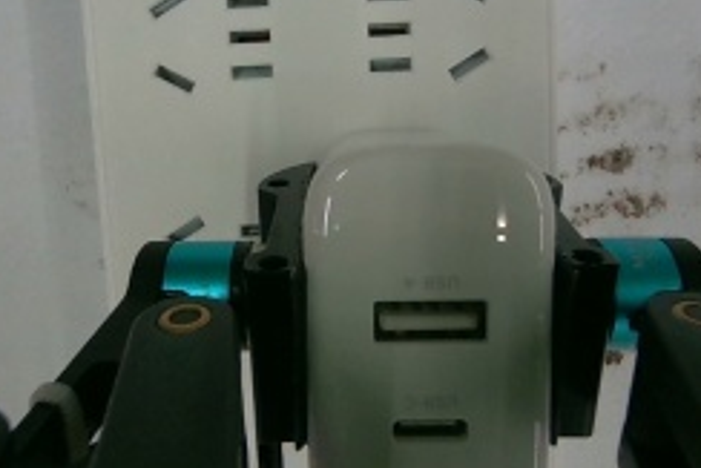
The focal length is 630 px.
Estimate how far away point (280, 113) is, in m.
0.12
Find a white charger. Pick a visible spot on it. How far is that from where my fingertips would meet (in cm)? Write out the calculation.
Where the fingertips would meet: at (387, 216), depth ≈ 11.2 cm
White charger: at (429, 334), depth ≈ 7.9 cm
Forward = object depth - fingertip depth = 7.9 - 11.2 = -3.3 cm
Right of the fingertips ≈ 0.3 cm
Down from the fingertips ≈ 1.3 cm
Distance = √(forward² + right² + down²) = √((-3.3)² + 0.3² + 1.3²) = 3.6 cm
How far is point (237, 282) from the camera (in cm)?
8.4
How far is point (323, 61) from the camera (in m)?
0.11
